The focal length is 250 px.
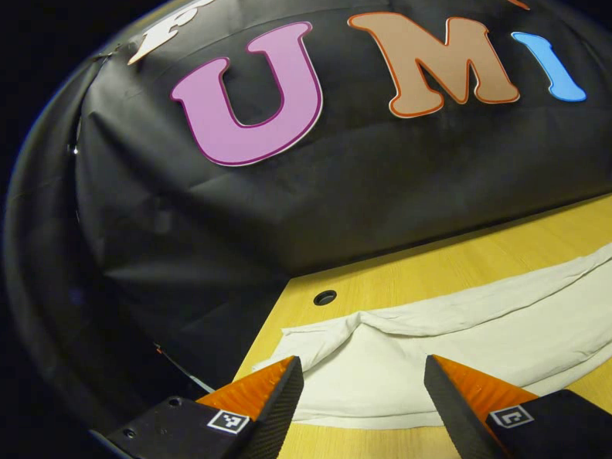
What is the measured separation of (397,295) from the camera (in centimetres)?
40.3

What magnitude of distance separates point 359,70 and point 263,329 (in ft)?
1.956

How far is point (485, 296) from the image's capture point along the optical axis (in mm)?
276

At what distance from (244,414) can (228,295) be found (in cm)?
57.6

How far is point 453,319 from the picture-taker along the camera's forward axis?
267mm

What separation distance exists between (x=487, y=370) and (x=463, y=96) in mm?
504

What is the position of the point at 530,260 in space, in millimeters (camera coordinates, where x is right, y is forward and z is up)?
(392, 301, -53)

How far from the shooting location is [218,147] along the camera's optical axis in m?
0.449

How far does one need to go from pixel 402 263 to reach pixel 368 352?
274 millimetres

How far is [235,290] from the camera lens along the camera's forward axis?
0.604 m

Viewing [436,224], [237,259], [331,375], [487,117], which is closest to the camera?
[331,375]

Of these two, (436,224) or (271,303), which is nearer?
(436,224)

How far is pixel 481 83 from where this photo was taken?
12.28 inches

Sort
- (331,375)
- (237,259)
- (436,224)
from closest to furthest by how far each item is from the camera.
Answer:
(331,375)
(436,224)
(237,259)

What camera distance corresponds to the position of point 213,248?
1.845 feet

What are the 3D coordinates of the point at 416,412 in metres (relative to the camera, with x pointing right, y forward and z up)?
(0.099, 0.166, -0.210)

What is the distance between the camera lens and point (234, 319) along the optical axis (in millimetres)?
631

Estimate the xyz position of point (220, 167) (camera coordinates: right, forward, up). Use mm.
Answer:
(-178, 469, 143)

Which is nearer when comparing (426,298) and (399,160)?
(426,298)

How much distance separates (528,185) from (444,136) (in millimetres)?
239

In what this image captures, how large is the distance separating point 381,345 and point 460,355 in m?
0.111

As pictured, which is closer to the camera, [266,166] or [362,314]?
[362,314]

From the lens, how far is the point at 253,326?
0.642 m
